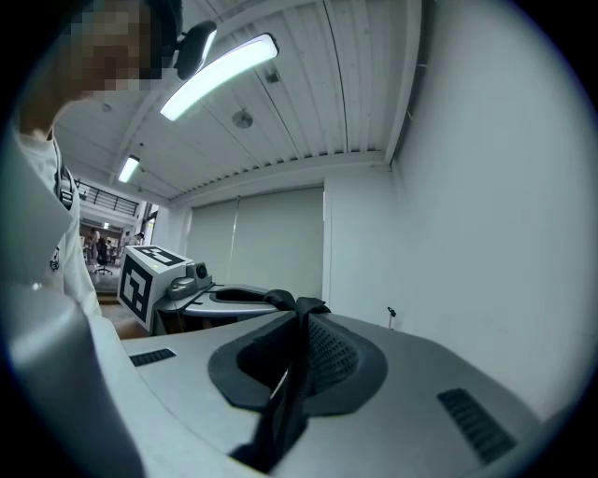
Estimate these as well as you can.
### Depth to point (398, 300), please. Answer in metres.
1.59 metres.

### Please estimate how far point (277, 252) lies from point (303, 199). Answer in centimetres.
My estimate is 109 centimetres.

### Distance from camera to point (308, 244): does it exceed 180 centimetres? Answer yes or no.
Yes

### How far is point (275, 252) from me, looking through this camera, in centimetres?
Approximately 255 centimetres.

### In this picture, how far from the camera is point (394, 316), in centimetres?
I'd say 155 centimetres.

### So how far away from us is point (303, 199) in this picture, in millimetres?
2587 millimetres from the camera.

